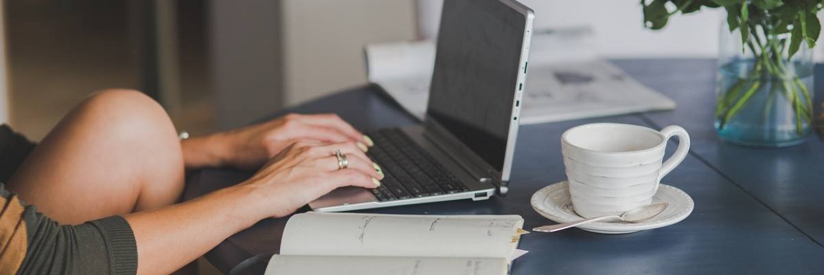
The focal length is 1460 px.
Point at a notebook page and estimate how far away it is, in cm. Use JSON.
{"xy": [400, 235], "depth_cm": 129.9}
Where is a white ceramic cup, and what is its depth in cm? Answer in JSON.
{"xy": [617, 164], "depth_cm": 132.4}
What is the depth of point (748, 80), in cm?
160.5
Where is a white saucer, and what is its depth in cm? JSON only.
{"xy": [564, 212], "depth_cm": 138.6}
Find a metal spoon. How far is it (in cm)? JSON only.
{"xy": [626, 217], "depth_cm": 135.3}
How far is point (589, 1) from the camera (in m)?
2.35
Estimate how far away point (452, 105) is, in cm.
165.7
